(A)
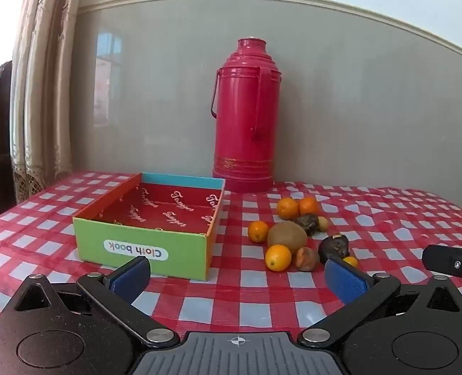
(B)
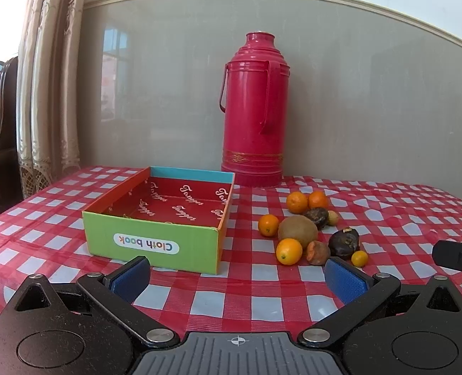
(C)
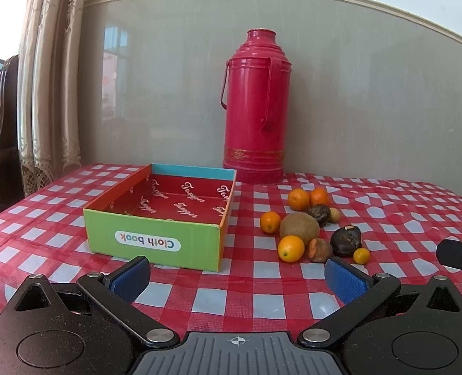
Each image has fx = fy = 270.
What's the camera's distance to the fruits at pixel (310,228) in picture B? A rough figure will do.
Its depth is about 303 millimetres.
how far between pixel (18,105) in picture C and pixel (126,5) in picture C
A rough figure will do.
It comes to 405 millimetres.
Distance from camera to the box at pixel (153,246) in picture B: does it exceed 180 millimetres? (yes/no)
yes
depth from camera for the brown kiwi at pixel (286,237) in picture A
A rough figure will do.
Maybe 301 millimetres.
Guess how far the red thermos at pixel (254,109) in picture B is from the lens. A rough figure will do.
The camera is 503 millimetres from the red thermos at pixel (254,109) in picture B.
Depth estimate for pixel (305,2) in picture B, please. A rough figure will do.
Around 552 millimetres.
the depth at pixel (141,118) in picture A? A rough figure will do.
Approximately 660 millimetres.
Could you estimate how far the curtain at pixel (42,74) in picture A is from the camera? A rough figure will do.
The camera is 527 millimetres from the curtain at pixel (42,74) in picture A.
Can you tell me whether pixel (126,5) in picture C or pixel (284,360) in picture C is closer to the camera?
The nearer one is pixel (284,360) in picture C.
